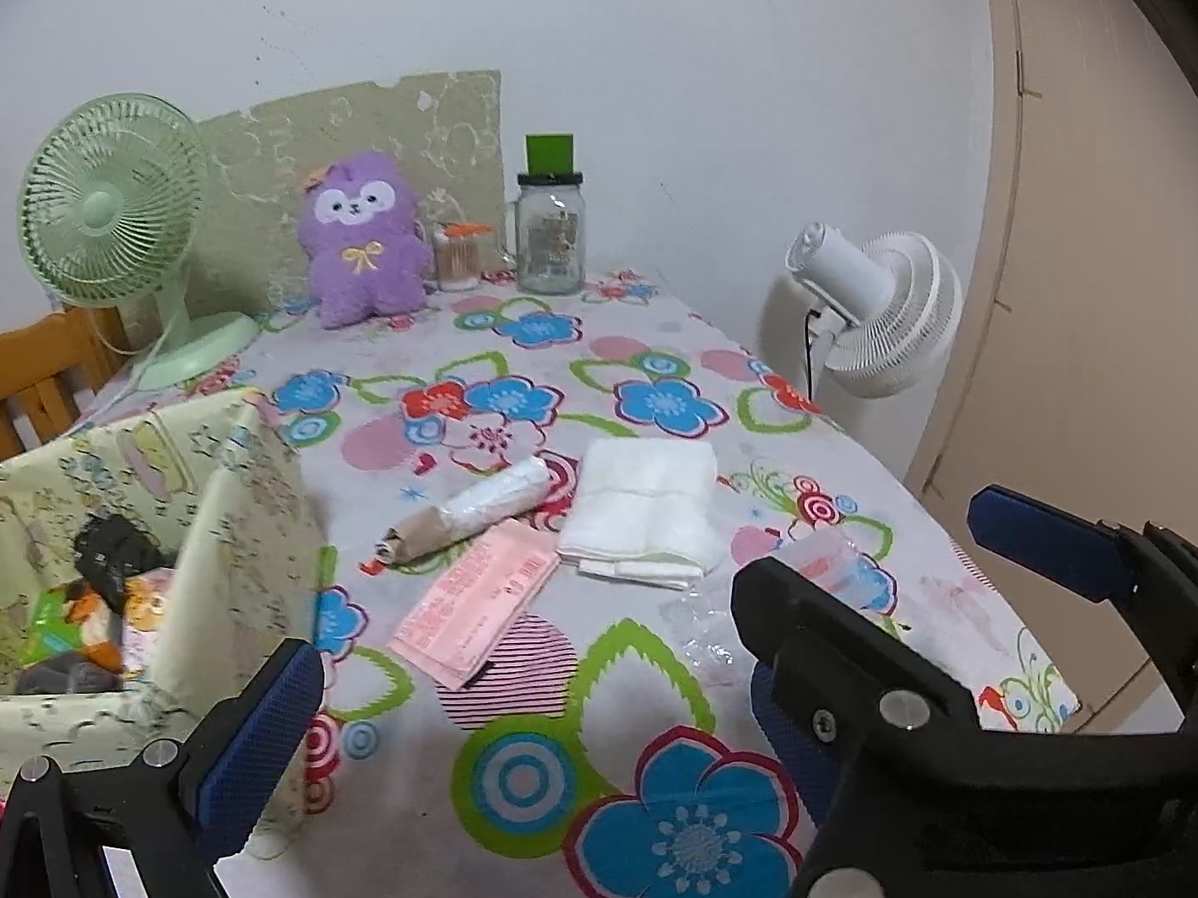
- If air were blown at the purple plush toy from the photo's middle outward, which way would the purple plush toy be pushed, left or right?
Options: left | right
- left
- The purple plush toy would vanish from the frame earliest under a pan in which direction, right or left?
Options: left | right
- right
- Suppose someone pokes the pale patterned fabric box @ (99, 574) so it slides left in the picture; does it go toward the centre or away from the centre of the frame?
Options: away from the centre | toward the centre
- away from the centre
